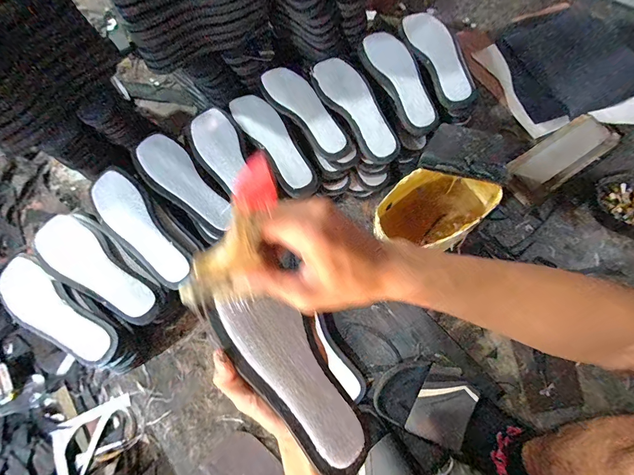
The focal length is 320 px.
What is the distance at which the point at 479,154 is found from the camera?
51.0cm

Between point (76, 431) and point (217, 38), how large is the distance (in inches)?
31.35

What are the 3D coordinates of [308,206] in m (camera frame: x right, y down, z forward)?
(-0.006, -0.023, 0.239)

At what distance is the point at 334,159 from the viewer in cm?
57.0

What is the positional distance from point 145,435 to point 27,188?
613 millimetres

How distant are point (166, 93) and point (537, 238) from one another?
35.01 inches

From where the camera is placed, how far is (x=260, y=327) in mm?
295

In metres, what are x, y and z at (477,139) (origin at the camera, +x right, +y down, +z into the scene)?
(0.261, -0.160, 0.519)

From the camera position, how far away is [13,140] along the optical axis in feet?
1.811

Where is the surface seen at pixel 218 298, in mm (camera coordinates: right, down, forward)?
(-88, 55, 285)

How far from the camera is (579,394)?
509 mm

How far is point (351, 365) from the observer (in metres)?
0.548

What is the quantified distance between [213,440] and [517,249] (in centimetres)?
64.6

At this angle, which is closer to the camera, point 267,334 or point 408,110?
point 267,334

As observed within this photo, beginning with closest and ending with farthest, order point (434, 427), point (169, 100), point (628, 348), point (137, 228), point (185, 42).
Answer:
1. point (628, 348)
2. point (434, 427)
3. point (137, 228)
4. point (185, 42)
5. point (169, 100)

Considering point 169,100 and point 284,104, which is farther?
point 169,100

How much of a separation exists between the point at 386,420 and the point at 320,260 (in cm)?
41.2

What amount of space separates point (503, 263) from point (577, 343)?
0.090m

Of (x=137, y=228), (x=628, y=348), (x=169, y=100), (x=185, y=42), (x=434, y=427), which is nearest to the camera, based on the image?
(x=628, y=348)

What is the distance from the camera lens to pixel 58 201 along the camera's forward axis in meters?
0.729

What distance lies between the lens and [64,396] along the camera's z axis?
2.064 feet

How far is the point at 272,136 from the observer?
0.571 metres

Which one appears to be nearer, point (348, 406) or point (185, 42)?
point (348, 406)
